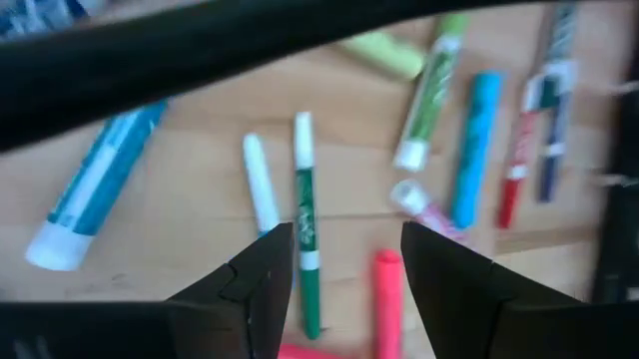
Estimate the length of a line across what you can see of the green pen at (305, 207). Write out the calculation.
Physical span ~ 13.9 cm
Opposite edges: (302, 112), (311, 339)
Span in the image = sqrt((311 - 302)**2 + (339 - 112)**2) = 227 px
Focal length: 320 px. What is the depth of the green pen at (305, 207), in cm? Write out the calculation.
Depth = focal length * physical span / span in the image = 320 * 13.9 / 227 = 19.6 cm
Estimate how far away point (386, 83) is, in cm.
21.0
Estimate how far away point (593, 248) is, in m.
0.397
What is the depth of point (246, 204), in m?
0.175
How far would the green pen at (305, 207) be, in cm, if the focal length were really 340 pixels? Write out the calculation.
Depth = focal length * physical span / span in the image = 340 * 13.9 / 227 = 20.8 cm
